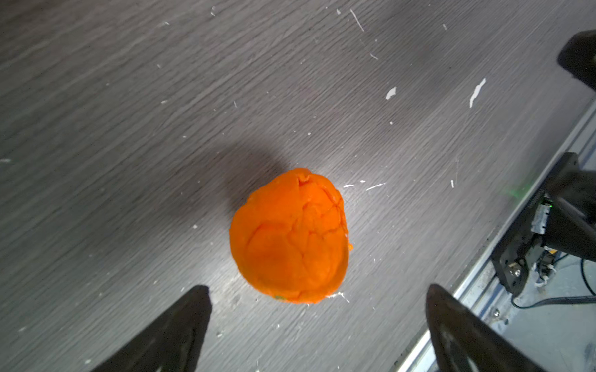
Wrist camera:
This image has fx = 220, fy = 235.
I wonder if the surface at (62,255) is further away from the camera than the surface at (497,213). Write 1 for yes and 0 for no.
0
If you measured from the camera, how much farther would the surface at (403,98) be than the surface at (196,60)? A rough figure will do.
5cm
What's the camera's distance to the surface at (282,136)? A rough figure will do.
15cm
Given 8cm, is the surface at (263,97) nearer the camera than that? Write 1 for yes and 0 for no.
0
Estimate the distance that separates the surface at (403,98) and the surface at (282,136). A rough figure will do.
11cm
